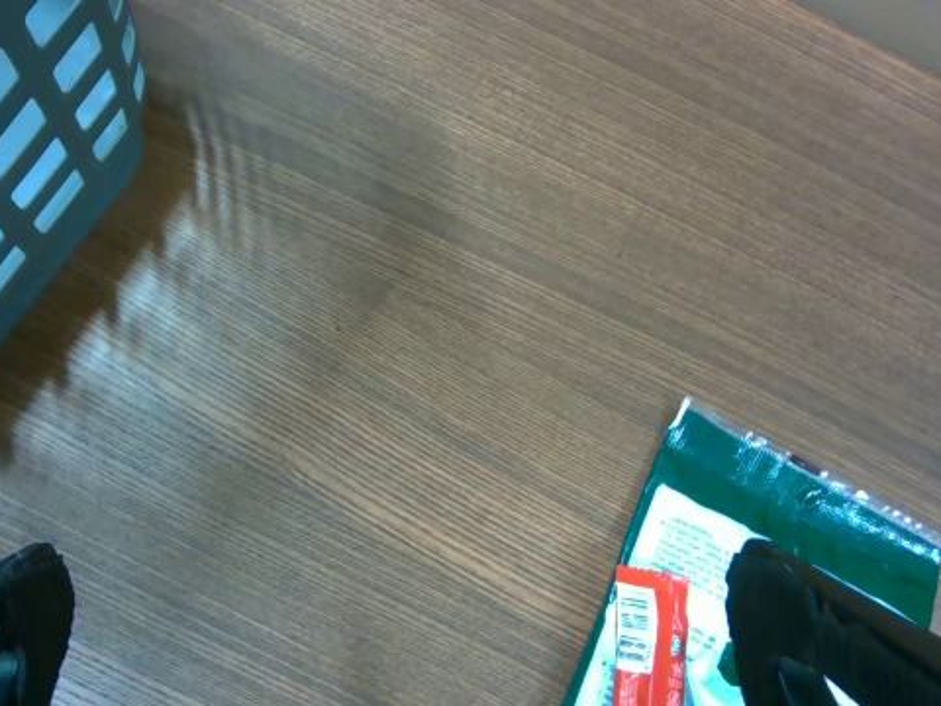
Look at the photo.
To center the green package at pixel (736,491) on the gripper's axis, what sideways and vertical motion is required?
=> 15.4 cm to the right, 11.3 cm down
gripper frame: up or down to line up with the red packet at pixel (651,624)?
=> down
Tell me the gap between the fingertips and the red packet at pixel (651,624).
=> 22.4 cm
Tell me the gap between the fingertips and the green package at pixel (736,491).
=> 25.2 cm
